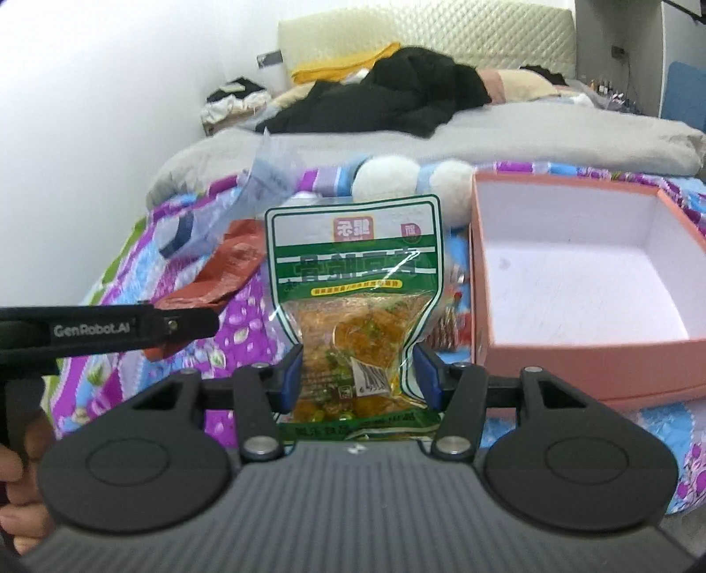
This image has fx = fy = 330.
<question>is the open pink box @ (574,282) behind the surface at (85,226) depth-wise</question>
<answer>No.</answer>
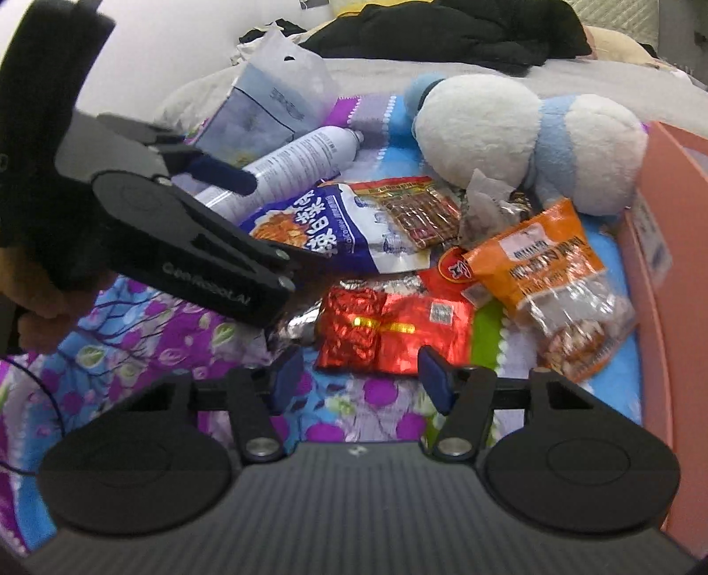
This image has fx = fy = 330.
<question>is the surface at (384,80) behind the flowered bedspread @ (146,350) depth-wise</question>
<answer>Yes.</answer>
